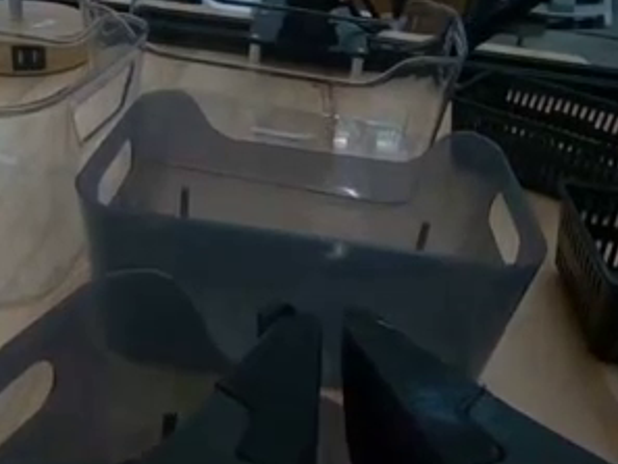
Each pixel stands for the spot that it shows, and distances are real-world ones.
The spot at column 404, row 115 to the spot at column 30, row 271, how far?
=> 40.2 cm
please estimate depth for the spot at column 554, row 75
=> 79.7 cm
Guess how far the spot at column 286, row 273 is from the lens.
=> 26.8 cm
